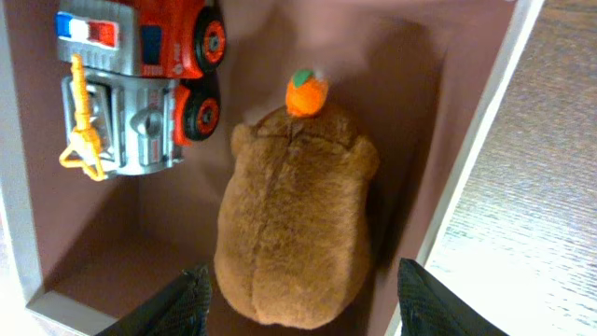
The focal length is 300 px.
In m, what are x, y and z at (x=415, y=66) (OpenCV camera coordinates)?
(0.066, -0.055, 0.167)

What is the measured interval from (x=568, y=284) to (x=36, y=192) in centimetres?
30.9

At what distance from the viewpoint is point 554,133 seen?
0.161 m

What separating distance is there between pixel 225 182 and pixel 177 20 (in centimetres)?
10.8

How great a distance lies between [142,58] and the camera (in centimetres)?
13.8

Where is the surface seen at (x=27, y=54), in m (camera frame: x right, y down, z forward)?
(-0.126, -0.053, 0.140)

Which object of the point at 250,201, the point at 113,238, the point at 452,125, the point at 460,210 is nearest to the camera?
the point at 452,125

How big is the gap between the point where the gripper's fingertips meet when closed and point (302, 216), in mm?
39

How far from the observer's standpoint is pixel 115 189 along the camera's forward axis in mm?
207

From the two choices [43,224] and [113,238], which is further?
[113,238]

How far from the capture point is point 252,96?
19.4 cm

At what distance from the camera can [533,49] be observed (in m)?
0.153

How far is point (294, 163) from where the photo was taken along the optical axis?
0.133m

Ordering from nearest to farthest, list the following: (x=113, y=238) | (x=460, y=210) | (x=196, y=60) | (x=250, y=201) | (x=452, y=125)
(x=452, y=125) < (x=250, y=201) < (x=196, y=60) < (x=460, y=210) < (x=113, y=238)

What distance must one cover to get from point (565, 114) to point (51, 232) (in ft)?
0.945

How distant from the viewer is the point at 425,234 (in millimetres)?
105

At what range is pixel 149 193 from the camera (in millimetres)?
236

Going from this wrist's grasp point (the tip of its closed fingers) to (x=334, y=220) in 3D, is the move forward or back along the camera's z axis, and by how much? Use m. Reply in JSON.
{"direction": "forward", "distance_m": 0.037}

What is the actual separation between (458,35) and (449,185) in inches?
3.92

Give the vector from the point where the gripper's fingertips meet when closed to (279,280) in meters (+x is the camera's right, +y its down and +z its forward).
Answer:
(-0.007, 0.015, 0.037)

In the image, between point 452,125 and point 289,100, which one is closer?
point 452,125

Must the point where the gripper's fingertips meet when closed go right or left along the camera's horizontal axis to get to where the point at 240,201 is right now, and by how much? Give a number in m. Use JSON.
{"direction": "left", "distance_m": 0.025}

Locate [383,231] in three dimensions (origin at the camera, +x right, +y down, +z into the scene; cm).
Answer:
(5.6, 4.1, 19.2)

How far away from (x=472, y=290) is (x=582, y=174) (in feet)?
0.309

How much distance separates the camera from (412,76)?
0.552 ft

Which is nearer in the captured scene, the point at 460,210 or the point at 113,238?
the point at 460,210
